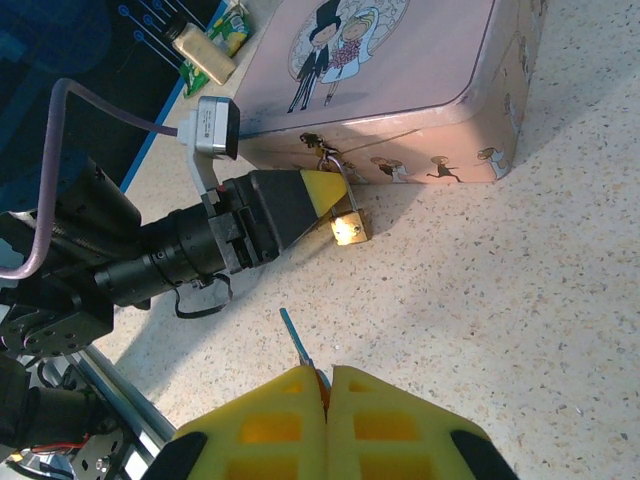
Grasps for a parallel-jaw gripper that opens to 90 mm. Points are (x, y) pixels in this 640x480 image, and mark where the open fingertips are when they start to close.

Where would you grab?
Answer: [[297, 355], [316, 325]]

